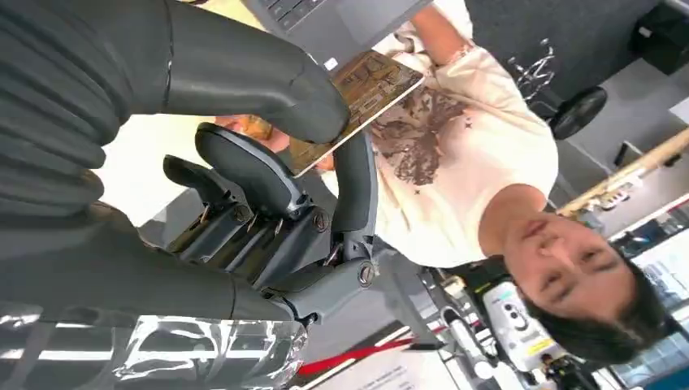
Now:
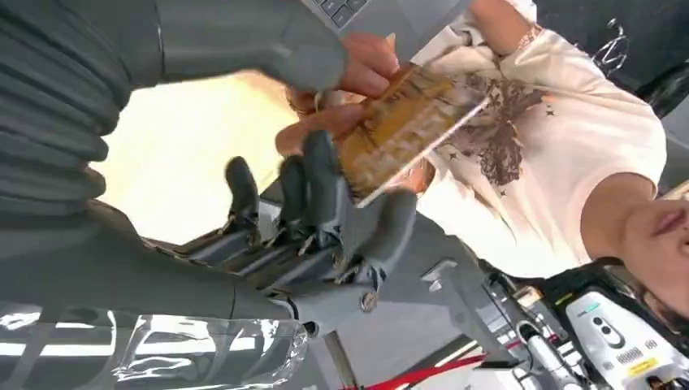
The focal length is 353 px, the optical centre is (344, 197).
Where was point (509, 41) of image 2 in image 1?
[445, 54]
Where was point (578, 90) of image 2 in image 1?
[495, 106]
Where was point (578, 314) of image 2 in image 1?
[493, 301]
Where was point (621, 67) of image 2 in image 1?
[549, 83]
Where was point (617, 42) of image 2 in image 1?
[547, 60]
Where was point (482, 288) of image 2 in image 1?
[416, 277]
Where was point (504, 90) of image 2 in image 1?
[434, 97]
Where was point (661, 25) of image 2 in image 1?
[582, 50]
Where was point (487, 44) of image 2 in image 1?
[426, 53]
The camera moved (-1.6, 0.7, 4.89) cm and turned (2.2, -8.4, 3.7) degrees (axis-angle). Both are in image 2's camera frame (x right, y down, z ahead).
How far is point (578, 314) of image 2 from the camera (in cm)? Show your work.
In image 1: (493, 301)
Lens distortion: small
With the camera's turn undone = (493, 301) rotated by (-2.2, 8.4, -3.7) degrees = (569, 312)
Disparity in x = 569 - 578 = -9 px, too small to triangulate
Depth by eye ~ 151.1 cm
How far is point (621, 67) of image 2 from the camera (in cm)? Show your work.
In image 1: (549, 83)
Lens distortion: small
With the camera's turn undone = (549, 83) rotated by (-2.2, 8.4, -3.7) degrees = (613, 71)
Disparity in x = 613 - 621 = -8 px, too small to triangulate
Depth by eye ~ 216.4 cm
